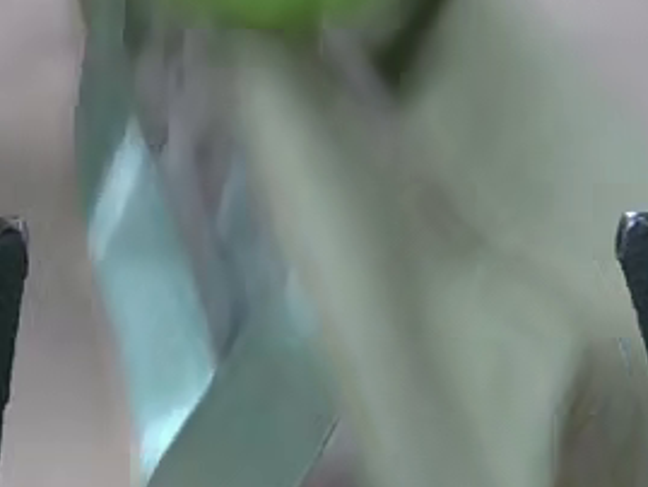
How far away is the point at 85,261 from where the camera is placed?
32.3 centimetres

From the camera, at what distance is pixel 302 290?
0.173m

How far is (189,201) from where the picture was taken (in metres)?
0.235

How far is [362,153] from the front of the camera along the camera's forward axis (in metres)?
0.197

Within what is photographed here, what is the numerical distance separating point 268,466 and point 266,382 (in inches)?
1.05

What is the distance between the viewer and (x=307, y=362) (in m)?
0.178

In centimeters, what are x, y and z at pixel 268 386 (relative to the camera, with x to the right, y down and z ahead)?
(-1.1, 2.7, 18.6)

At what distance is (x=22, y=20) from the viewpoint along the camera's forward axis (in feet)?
1.303

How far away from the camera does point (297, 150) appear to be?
0.183m

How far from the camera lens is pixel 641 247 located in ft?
0.348

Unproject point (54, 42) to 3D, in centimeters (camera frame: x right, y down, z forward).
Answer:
(-11.4, -8.5, 39.2)

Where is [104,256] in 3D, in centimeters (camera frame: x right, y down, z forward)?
(-6.0, 0.4, 25.9)

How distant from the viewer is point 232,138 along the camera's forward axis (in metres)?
0.202

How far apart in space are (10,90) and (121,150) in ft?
0.449
